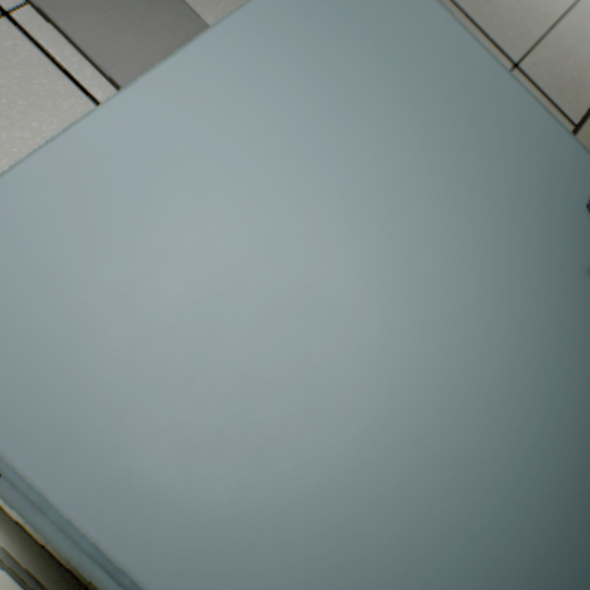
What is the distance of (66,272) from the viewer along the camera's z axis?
1181 millimetres

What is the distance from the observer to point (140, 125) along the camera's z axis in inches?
49.4

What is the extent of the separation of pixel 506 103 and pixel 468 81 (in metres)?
0.12

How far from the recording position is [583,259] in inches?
56.5

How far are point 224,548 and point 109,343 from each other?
1.42 feet

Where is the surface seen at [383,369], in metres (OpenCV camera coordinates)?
(0.20, 0.15, 1.28)

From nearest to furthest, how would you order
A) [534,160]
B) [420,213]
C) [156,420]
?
[156,420]
[420,213]
[534,160]

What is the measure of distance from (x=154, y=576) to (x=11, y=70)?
43.3 inches

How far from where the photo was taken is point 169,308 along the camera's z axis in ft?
3.96

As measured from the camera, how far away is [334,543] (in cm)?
120

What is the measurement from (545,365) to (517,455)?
22cm

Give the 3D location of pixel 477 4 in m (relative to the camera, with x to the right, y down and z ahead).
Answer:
(0.62, -0.98, 1.82)

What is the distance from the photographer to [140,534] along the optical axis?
3.73 feet

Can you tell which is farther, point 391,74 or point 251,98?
point 391,74

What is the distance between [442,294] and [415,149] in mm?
362

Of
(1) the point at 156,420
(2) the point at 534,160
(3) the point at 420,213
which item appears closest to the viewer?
(1) the point at 156,420

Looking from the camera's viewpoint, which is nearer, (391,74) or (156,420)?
(156,420)

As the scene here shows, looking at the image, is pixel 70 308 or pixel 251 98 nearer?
pixel 70 308

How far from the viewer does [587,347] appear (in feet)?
4.57

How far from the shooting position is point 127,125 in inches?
49.2

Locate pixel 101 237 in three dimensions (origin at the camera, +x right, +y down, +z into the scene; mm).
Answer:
(-372, -122, 1203)

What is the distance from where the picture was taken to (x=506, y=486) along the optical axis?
1.29 meters

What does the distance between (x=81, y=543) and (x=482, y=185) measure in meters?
1.13
